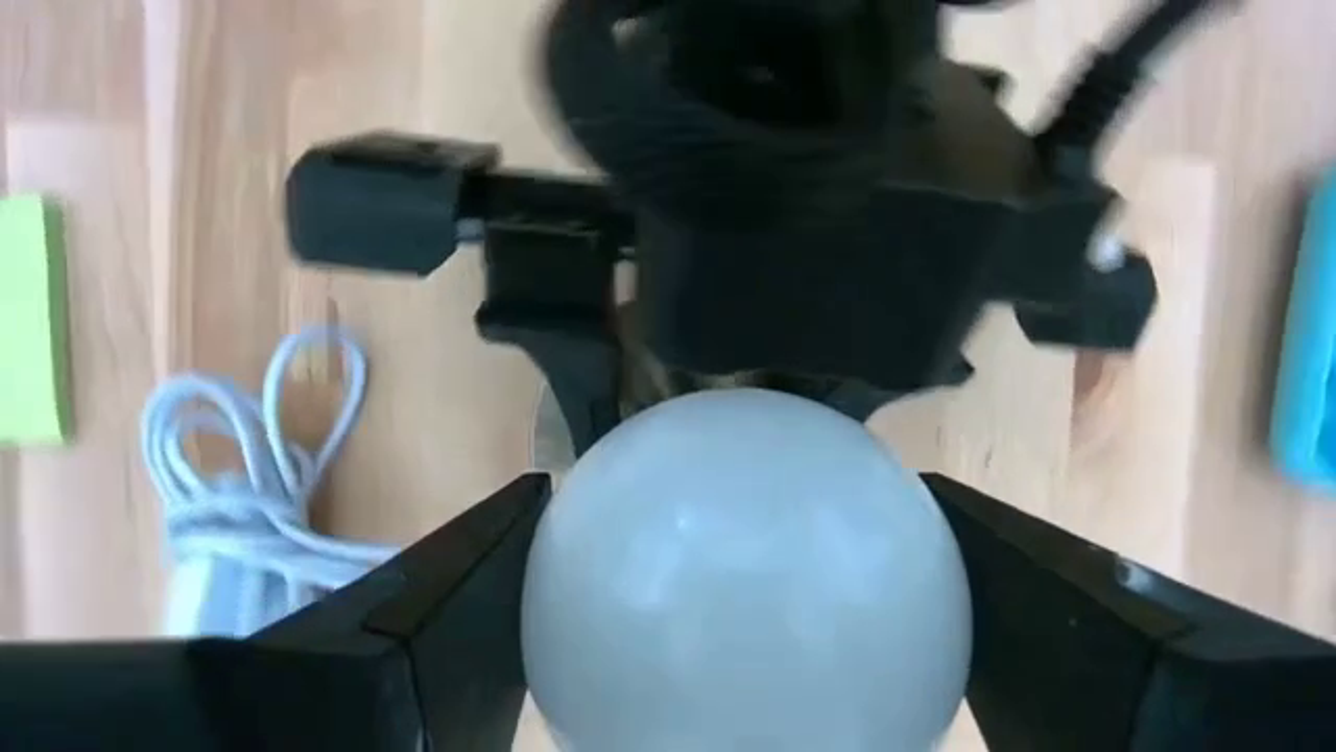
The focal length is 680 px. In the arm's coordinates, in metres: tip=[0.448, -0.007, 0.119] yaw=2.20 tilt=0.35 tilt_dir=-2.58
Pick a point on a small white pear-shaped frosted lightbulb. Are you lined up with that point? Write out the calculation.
Small white pear-shaped frosted lightbulb: at (748, 588)
Where the gripper would land: (738, 495)
Error right in the image ≈ -0.002 m
Error up in the image ≈ -0.003 m
Image right, in the arm's axes = (cos(yaw), sin(yaw)) = (cos(2.20), sin(2.20)) = (-0.589, 0.808)
Image up, in the arm's axes = (-sin(yaw), cos(yaw)) = (-0.808, -0.589)
Move = error right × image right + error up × image up = -0.002 × (-0.589, 0.808) + (-0.003) × (-0.808, -0.589) = (0.004, 0.000) m
Goal = tip + move = (0.448, -0.007) + (0.004, 0.000) = (0.452, -0.007) m
Distance to move = √(0.004² + 0.000²) = 0.004 m
Lined up (within 0.02 m)? 0.004 < 0.02, so yes
